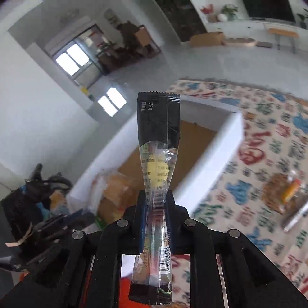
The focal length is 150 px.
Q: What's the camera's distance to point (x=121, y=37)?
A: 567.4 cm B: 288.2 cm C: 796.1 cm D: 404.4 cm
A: B
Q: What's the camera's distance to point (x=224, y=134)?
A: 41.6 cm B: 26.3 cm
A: B
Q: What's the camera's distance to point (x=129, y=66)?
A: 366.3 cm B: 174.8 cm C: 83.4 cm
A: A
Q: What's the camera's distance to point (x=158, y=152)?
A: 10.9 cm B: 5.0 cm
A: A
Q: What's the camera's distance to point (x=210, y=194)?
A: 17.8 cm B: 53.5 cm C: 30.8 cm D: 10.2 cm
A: C
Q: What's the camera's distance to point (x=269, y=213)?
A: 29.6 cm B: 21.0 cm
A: B
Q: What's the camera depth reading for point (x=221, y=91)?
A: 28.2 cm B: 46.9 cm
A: B
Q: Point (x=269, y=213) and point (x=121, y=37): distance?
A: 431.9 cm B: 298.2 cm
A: A
